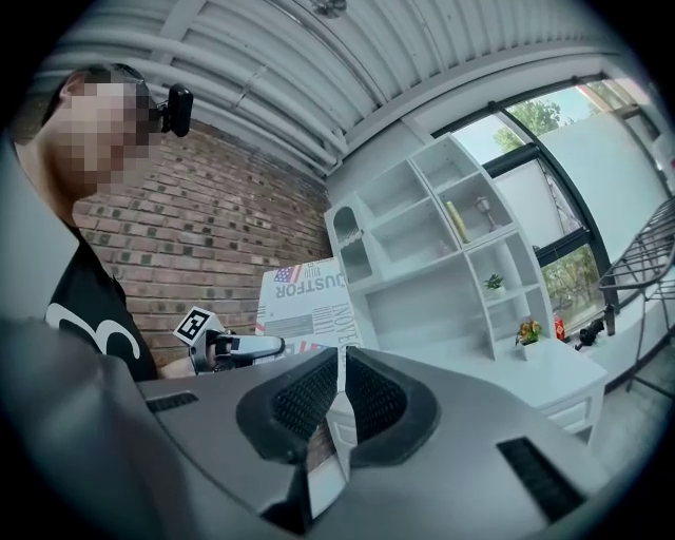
- What distance separates the book seen at x=307, y=307 from the camera? [meters] Tell me briefly.
- Depth: 0.265 metres.
- Is it the case that the surface at x=344, y=334 lies farther from the camera than the surface at x=423, y=352? Return a boolean.
- False
- Judging from the image, how far is the book seen at x=307, y=307 from the surface at x=249, y=154? [meters] Tell me briefly.
- 1.321 metres or so.
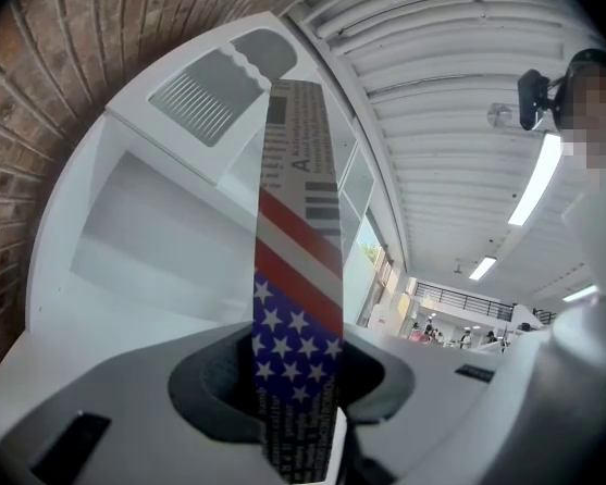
- What distance separates the surface at x=365, y=274 from the camera? [meters] Tell me briefly.
- Depth: 2.856 metres.
- Is it the case that the surface at x=405, y=188 lies farther from the camera than the book seen at x=297, y=293? Return a boolean.
- True
- Judging from the image, how far is the surface at x=305, y=106 from the surface at x=295, y=218? [meters] Tell me briefly.
- 0.090 metres or so.
